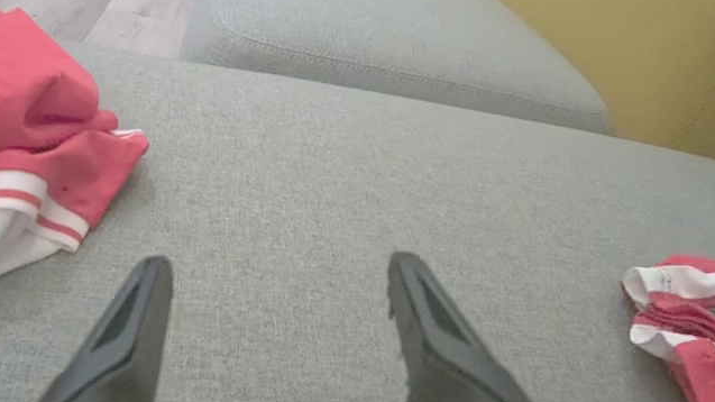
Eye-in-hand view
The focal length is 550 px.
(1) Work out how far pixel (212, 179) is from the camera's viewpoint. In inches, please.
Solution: 11.3 inches.
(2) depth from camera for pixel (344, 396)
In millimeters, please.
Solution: 210 millimeters.
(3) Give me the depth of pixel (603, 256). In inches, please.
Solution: 13.2 inches.
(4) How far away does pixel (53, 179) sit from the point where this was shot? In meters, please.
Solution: 0.208 meters.
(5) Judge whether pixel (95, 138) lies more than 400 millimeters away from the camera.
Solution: No.
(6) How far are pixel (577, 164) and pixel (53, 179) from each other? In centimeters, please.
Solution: 36.4 centimeters.
